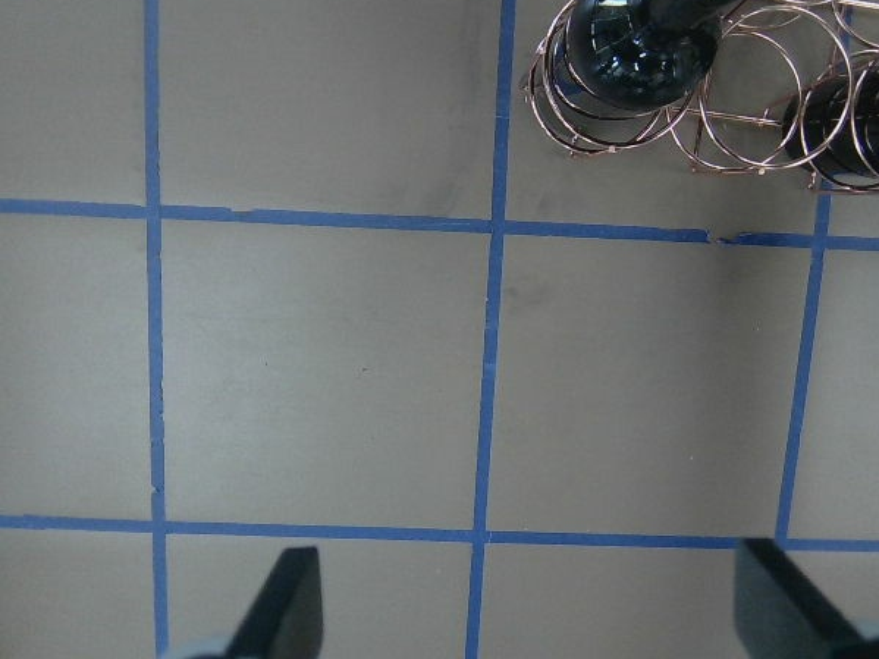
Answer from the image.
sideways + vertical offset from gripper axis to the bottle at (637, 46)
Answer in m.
right: 0.060, up: 0.160

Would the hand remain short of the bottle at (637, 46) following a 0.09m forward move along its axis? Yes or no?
Yes

